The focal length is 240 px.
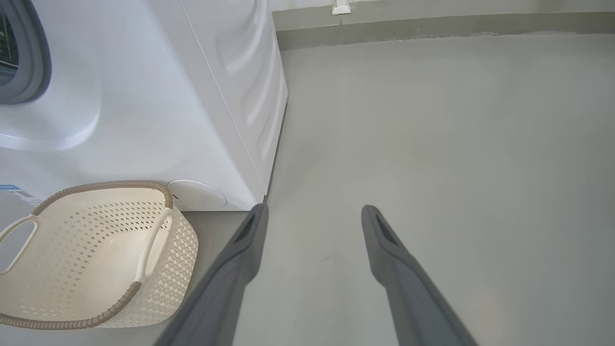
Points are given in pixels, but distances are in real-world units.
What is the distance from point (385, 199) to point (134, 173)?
0.42m

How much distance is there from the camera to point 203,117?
0.27m

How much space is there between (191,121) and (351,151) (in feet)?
1.12

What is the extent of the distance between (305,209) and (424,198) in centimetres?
21.7

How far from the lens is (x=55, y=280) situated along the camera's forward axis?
374mm

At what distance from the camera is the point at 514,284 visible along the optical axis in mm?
325

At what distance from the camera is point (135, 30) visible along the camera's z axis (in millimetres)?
195

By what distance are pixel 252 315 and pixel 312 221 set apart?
0.17 metres

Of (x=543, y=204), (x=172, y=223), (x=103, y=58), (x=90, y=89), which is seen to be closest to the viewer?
(x=103, y=58)

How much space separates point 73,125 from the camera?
0.31 m

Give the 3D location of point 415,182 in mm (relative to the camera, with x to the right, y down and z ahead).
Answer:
(208, 20, 452)

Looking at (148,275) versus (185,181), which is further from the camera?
(185,181)

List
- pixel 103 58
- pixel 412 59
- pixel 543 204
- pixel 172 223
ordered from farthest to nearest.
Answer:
pixel 412 59
pixel 543 204
pixel 172 223
pixel 103 58

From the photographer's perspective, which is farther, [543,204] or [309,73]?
[309,73]

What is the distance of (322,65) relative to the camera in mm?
775

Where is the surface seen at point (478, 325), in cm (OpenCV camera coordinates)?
(22.6, 20.2, 30.2)

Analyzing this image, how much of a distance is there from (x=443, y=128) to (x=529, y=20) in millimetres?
614

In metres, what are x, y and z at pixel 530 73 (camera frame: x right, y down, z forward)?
(0.606, -0.267, 0.616)

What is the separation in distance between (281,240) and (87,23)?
0.36 m

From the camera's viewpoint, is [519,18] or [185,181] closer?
[185,181]

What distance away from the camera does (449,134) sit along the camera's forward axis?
1.698ft

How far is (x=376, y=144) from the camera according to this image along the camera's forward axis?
20.75 inches

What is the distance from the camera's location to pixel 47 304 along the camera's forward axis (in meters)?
0.35
